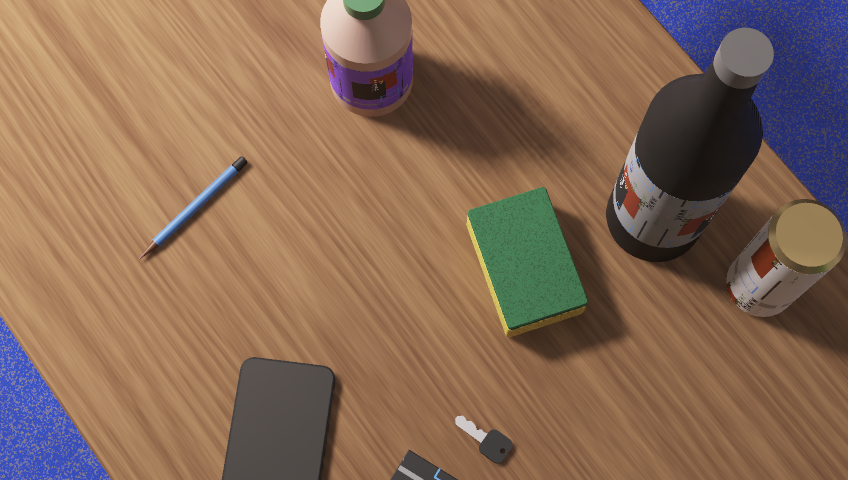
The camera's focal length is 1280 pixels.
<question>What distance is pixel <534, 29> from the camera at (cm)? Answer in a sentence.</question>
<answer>Seen from the camera, pixel <534, 29> lies at a depth of 105.3 centimetres.</answer>
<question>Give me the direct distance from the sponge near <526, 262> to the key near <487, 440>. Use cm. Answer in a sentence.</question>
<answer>The distance separating the sponge near <526, 262> and the key near <487, 440> is roughly 13.6 centimetres.</answer>
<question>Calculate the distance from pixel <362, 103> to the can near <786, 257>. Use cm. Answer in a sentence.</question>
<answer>In the real scene, pixel <362, 103> and the can near <786, 257> are separated by 34.7 centimetres, point to point.</answer>
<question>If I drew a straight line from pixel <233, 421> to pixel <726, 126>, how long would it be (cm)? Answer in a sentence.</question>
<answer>Measured point to point, pixel <233, 421> and pixel <726, 126> are 42.1 centimetres apart.</answer>
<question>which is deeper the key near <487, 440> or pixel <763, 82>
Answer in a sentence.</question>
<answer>Of the key near <487, 440> and pixel <763, 82>, the more distant from the viewpoint is pixel <763, 82>.</answer>
